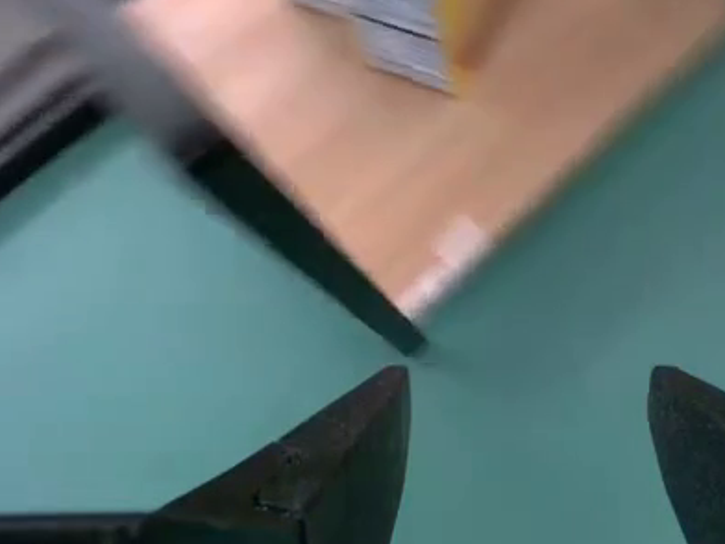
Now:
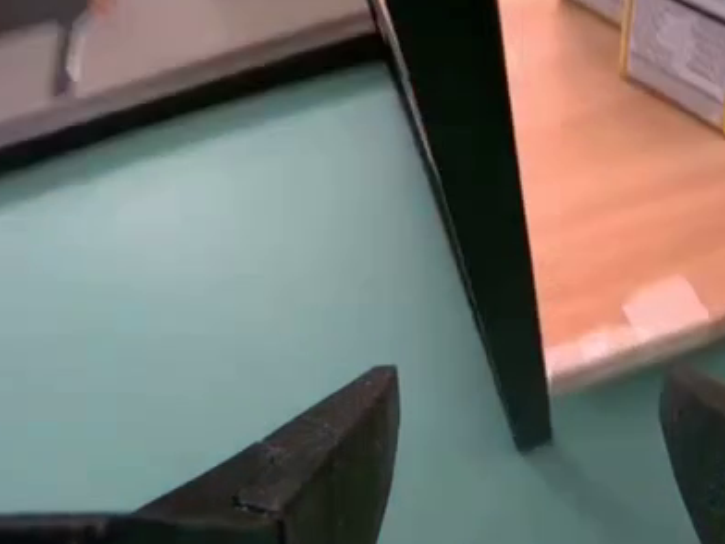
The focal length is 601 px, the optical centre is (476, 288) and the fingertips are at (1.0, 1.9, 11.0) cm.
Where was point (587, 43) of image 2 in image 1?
[329, 40]
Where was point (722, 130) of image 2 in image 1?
[454, 95]
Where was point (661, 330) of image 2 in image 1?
[463, 256]
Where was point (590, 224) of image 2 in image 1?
[390, 205]
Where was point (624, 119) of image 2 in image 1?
[381, 106]
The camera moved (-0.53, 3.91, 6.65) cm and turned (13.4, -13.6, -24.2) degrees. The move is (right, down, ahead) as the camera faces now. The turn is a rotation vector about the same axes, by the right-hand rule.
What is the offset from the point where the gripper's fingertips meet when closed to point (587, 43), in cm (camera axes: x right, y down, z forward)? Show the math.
In image 1: (329, 40)
Lens distortion: small
Without the rotation = (329, 40) rotated by (-13.4, 13.6, 24.2) degrees = (553, 185)
Parallax in y = 185 - 43 = 142 px
Pixels from centre = 185 - 288 = -103 px
Depth = (focal length × move down - pixels from centre × move ahead) / parallax = (601 × 3.91 - (-103) × 6.65) / 142 = (2349.91 - (-684.95)) / 142 = 3034.86 / 142 = 21.4 cm
Right of the camera = (x - centre x) × depth / focal length = (587 - 476) × 21.4 / 601 = 4.0 cm
Down from the camera = (y - centre y) × depth / focal length = (43 - 288) × 21.4 / 601 = -8.7 cm
Offset = (right, down, depth) - fingertips = (4.0, -8.7, 21.4) - (1.0, 1.9, 11.0) = (3.0, -10.6, 10.4) cm
Between the fingers? no
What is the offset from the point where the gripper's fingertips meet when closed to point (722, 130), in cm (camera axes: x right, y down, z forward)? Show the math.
In image 1: (454, 95)
Lens distortion: small
Without the rotation = (454, 95) rotated by (-13.4, 13.6, 24.2) degrees = (644, 272)
Parallax in y = 272 - 130 = 142 px
Pixels from centre = 272 - 288 = -16 px
Depth = (focal length × move down - pixels from centre × move ahead) / parallax = (601 × 3.91 - (-16) × 6.65) / 142 = (2349.91 - (-106.4)) / 142 = 2456.31 / 142 = 17.3 cm
Right of the camera = (x - centre x) × depth / focal length = (722 - 476) × 17.3 / 601 = 7.1 cm
Down from the camera = (y - centre y) × depth / focal length = (130 - 288) × 17.3 / 601 = -4.5 cm
Offset = (right, down, depth) - fingertips = (7.1, -4.5, 17.3) - (1.0, 1.9, 11.0) = (6.1, -6.4, 6.3) cm
Between the fingers? no
